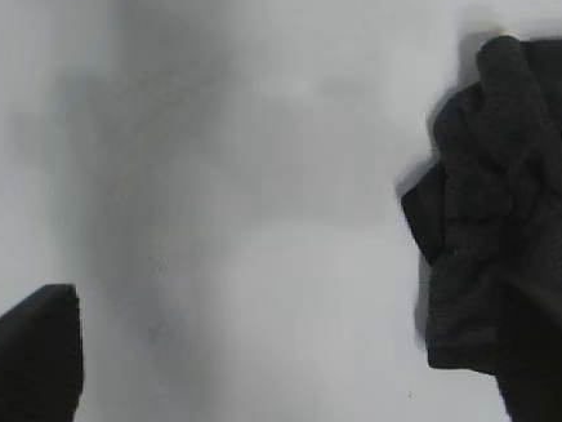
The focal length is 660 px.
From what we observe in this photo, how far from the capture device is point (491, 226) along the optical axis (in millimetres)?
247

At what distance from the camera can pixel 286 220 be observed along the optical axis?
0.282 m

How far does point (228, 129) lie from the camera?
0.286m

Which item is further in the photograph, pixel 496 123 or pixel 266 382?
pixel 266 382

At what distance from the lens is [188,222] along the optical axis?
0.972 ft

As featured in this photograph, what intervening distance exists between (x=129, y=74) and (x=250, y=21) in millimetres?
63

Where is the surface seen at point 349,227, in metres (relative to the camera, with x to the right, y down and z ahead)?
(0.028, 0.007, 0.274)

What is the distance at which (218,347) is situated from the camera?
299mm

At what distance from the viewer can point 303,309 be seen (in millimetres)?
284

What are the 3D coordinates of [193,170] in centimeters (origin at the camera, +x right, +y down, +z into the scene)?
(-3.9, -1.8, 29.3)

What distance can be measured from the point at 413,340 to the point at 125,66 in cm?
17.3

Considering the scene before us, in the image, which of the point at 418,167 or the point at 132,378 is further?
the point at 132,378

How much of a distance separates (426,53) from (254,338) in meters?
0.140

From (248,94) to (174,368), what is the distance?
0.420ft

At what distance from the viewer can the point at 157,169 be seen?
0.298 meters

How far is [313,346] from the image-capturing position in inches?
11.18

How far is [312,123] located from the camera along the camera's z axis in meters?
0.274

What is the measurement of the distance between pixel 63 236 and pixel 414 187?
0.168 metres

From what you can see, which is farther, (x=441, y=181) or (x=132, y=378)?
(x=132, y=378)

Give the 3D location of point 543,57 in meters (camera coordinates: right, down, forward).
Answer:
(0.096, -0.056, 0.240)

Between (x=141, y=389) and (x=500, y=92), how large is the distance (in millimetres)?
204
